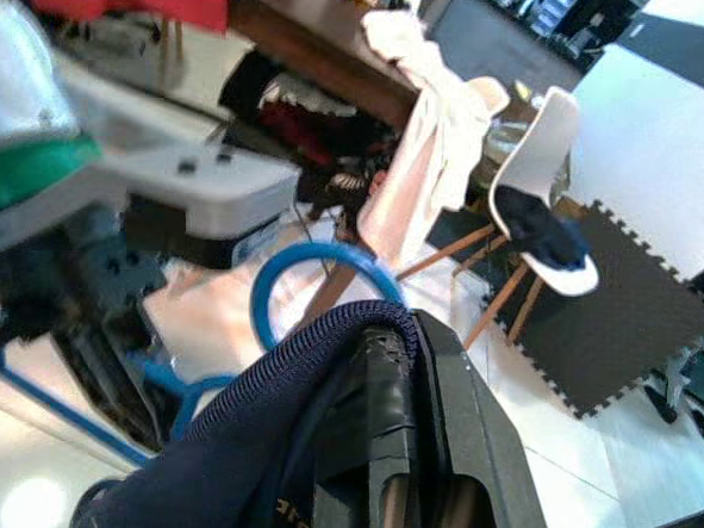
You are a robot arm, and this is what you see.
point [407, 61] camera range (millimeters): 823
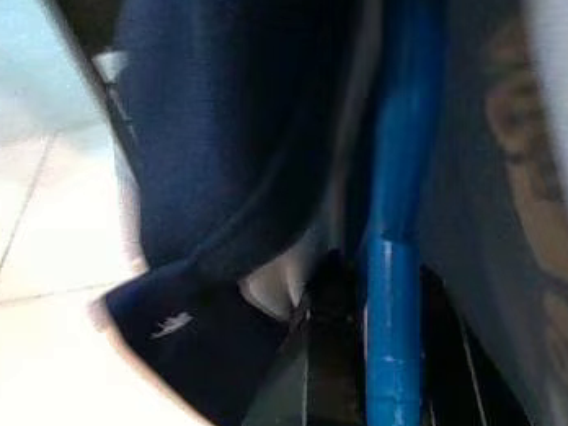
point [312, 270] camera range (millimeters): 95
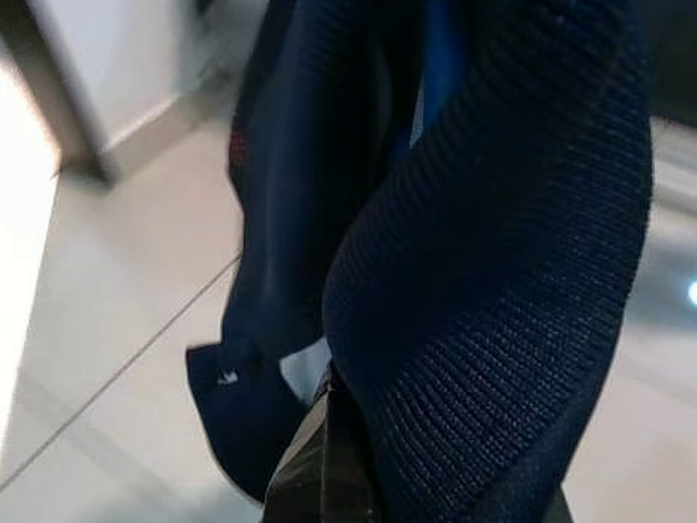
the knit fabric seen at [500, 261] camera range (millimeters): 59
